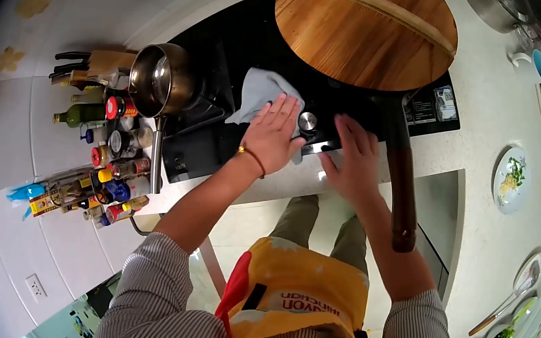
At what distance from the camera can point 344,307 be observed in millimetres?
486

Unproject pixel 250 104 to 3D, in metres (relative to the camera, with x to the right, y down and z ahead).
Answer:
(-0.043, -0.138, 0.449)

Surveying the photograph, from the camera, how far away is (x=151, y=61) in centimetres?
45.3

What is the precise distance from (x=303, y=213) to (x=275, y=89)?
2.125 ft

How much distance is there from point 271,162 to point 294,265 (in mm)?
351

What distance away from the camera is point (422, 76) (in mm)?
219

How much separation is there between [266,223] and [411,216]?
1.42m

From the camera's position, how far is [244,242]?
5.771 ft

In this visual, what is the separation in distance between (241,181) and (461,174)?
0.51 m

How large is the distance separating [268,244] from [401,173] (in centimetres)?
55.4

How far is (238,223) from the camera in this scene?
161.6 centimetres

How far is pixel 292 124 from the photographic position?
16.43 inches

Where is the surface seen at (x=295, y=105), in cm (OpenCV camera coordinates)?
(5.0, -13.1, 42.8)

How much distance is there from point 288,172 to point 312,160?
59 mm

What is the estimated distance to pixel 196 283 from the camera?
2145 millimetres

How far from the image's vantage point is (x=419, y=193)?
1.24 metres

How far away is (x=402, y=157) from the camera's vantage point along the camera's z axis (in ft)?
0.73

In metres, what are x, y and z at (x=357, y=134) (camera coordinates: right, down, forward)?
(0.152, -0.061, 0.356)
